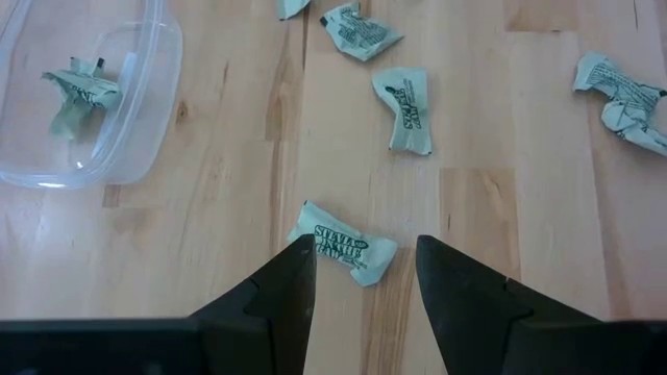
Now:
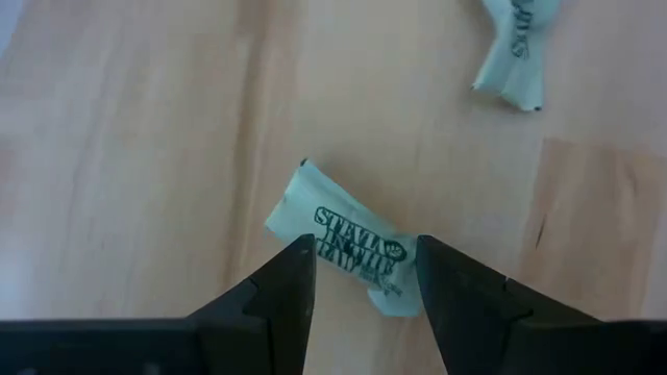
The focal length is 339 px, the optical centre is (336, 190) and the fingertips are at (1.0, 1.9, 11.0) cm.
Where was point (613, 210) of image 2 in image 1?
[489, 204]
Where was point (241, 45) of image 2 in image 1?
[268, 146]
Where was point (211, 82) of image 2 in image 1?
[254, 167]
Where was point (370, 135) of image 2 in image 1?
[341, 182]
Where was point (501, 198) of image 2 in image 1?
[421, 206]
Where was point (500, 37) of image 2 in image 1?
[397, 121]
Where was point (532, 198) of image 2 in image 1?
[439, 205]
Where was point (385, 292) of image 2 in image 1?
[357, 268]
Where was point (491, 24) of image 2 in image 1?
[394, 115]
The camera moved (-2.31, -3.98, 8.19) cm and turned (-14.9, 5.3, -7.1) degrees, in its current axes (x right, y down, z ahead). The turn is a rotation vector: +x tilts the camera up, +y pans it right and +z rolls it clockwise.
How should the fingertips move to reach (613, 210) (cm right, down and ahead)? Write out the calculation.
Match in image 1: (489, 204)
Lens distortion: small
Without the rotation = (489, 204) rotated by (14.9, -5.3, 7.1) degrees = (457, 133)
Parallax in x = 457 − 613 = -156 px
Pixels from centre = 457 − 336 = 121 px
Depth = (focal length × move right − pixels from centre × move ahead) ÷ parallax = (339 × (-2.31) − 121 × 8.19) ÷ (-156) = (-783.09 − 990.99) ÷ (-156) = -1774.08 ÷ (-156) = 11.4 cm
Right of the camera ≈ 9.5 cm
Down from the camera ≈ 0.7 cm
Offset = (right, down, depth) − fingertips = (9.5, 0.7, 11.4) − (1.0, 1.9, 11.0) = (8.5, -1.2, 0.4) cm
Between the fingers? no
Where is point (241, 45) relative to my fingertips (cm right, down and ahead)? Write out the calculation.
Match in image 1: (268, 146)
Lens distortion: small
Without the rotation = (268, 146) rotated by (14.9, -5.3, 7.1) degrees = (240, 38)
Parallax in y = 38 − 45 = -7 px, too small to triangulate
Depth by eye ≈ 11.7 cm
Right of the camera = (x − centre x) × depth ÷ focal length = (241 − 336) × 11.7 ÷ 339 = -3.3 cm
Down from the camera = (y − centre y) × depth ÷ focal length = (45 − 190) × 11.7 ÷ 339 = -5.0 cm
Offset = (right, down, depth) − fingertips = (-3.3, -5.0, 11.7) − (1.0, 1.9, 11.0) = (-4.3, -6.9, 0.7) cm
Between the fingers? no
